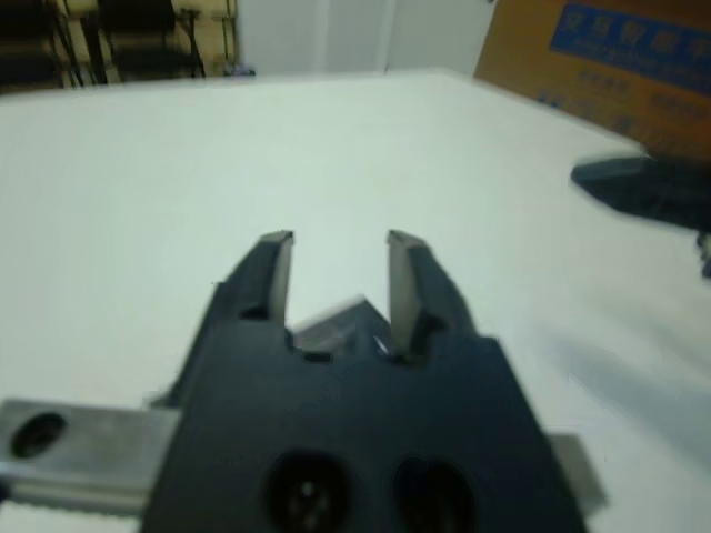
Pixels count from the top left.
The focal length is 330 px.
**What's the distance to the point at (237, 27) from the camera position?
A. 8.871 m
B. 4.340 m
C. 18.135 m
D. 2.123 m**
D.

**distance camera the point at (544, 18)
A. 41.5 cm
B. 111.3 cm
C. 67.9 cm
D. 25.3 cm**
B.

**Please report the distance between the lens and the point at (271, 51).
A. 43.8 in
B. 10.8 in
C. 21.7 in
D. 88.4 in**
D.

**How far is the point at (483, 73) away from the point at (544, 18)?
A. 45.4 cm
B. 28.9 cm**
B.

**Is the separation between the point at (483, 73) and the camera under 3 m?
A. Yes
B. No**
A.

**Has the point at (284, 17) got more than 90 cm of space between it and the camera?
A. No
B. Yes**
B.

